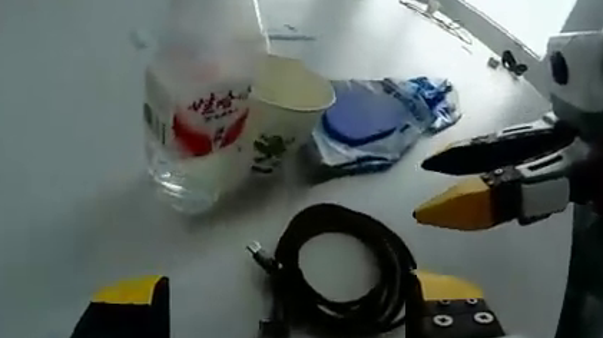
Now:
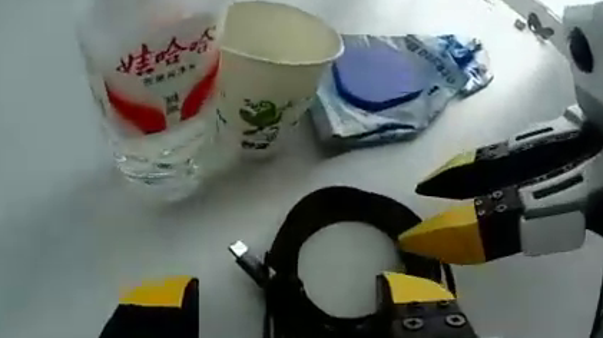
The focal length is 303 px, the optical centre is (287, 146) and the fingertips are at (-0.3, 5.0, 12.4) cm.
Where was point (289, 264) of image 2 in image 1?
[292, 261]
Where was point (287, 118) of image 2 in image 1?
[289, 149]
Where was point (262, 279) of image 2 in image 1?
[274, 270]
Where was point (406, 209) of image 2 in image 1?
[379, 224]
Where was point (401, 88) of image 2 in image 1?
[378, 126]
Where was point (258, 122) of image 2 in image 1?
[268, 151]
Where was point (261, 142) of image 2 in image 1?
[267, 167]
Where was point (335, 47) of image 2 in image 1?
[330, 97]
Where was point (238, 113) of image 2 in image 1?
[252, 144]
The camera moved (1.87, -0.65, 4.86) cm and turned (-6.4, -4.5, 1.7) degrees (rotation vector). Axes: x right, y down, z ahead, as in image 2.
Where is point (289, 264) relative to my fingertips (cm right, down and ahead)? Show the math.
Same point in image 1: (292, 261)
Lens distortion: small
Without the rotation = (292, 261) rotated by (6.4, 4.5, -1.7) degrees = (318, 224)
Parallax in y = 224 − 264 = -40 px
Pixels from centre = 224 − 146 = 78 px
Depth = (focal length × move down − pixels from centre × move ahead) ÷ parallax = (303 × (-0.65) − 78 × 4.86) ÷ (-40) = (-196.95 − 379.08) ÷ (-40) = -576.03 ÷ (-40) = 14.4 cm
Right of the camera ≈ 0.1 cm
Down from the camera ≈ 6.0 cm
Offset = (right, down, depth) − fingertips = (0.1, 6.0, 14.4) − (-0.3, 5.0, 12.4) = (0.4, 1.0, 2.0) cm
Between the fingers? no
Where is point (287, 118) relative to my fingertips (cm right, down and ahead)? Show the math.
Same point in image 1: (289, 149)
Lens distortion: small
Without the rotation = (289, 149) rotated by (6.4, 4.5, -1.7) degrees = (313, 115)
Parallax in x = 313 − 287 = 26 px
Pixels from centre = 313 − 287 = 26 px
Depth = (focal length × move right − pixels from centre × move ahead) ÷ parallax = (303 × 1.87 − 26 × 4.86) ÷ 26 = (566.61 − 126.36) ÷ 26 = 440.25 ÷ 26 = 16.9 cm
Right of the camera = (x − centre x) × depth ÷ focal length = (287 − 287) × 16.9 ÷ 303 = 0.0 cm
Down from the camera = (y − centre y) × depth ÷ focal length = (118 − 146) × 16.9 ÷ 303 = -1.6 cm
Offset = (right, down, depth) − fingertips = (0.0, -1.6, 16.9) − (-0.3, 5.0, 12.4) = (0.3, -6.6, 4.5) cm
Between the fingers? no
